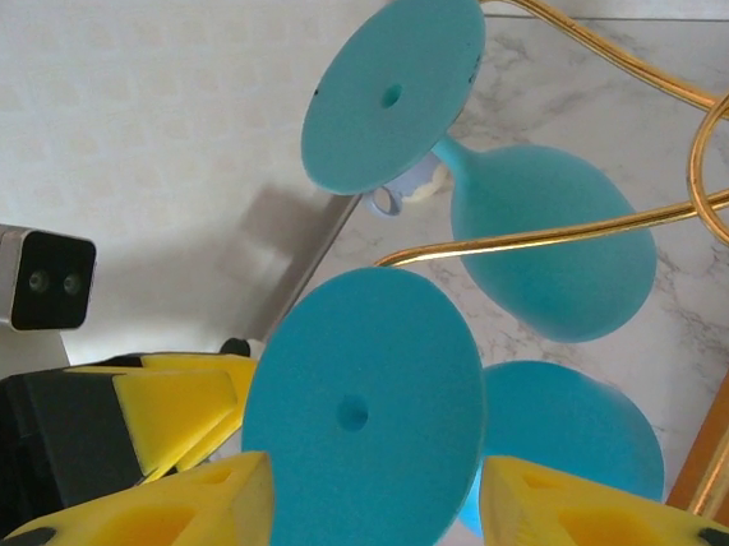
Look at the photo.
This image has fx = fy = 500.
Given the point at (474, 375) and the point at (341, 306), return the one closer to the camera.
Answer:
point at (474, 375)
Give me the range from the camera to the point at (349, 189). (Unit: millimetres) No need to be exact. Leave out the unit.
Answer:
154
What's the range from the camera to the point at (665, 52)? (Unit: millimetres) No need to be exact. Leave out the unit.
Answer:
487
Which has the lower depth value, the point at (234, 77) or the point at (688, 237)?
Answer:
point at (688, 237)
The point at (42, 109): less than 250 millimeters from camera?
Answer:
no
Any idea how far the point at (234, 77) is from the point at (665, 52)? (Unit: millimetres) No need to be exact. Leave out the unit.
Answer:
467
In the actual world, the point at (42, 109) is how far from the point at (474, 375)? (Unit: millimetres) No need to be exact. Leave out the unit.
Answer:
558
